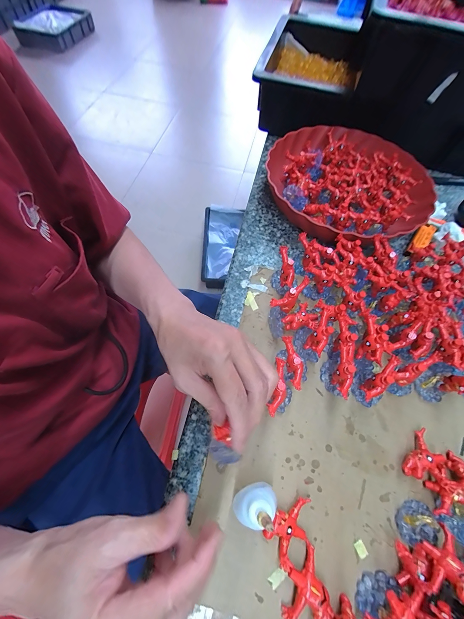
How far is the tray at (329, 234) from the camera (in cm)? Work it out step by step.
Edge pixels: (267, 184), (434, 184)
Physical size ≈ 26.1 cm
Size in the image = 434 - 267 = 167 px
Focal length ≈ 250 px
Depth = focal length · physical size / size in the image = 250 · 26.1 / 167 = 39.1 cm
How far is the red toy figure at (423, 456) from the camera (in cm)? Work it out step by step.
Edge pixels: (410, 476), (440, 454)
Physical size ≈ 3.6 cm
Size in the image = √((440 - 410)² + (476 - 454)²) = 37 px
Depth = focal length · physical size / size in the image = 250 · 3.6 / 37 = 24.3 cm
